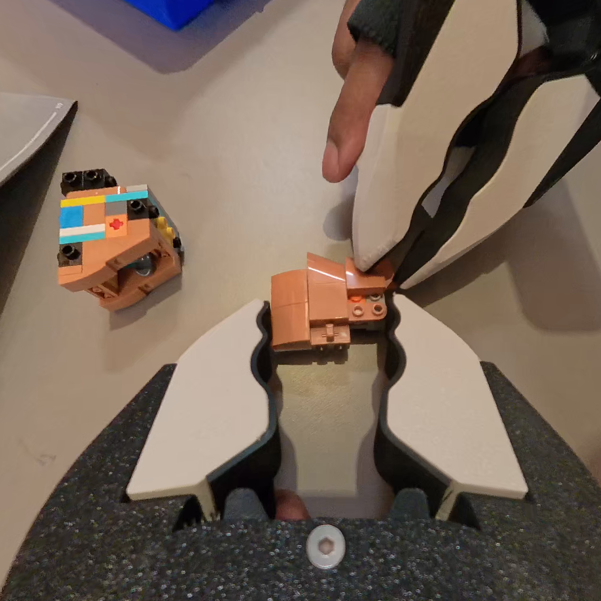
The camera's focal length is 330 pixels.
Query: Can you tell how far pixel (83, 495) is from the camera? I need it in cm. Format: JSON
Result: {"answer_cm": 6}
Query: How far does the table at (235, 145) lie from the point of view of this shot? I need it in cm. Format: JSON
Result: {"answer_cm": 19}
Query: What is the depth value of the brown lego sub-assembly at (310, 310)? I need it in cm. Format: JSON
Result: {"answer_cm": 13}
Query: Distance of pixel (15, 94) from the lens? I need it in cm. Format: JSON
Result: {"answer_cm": 20}
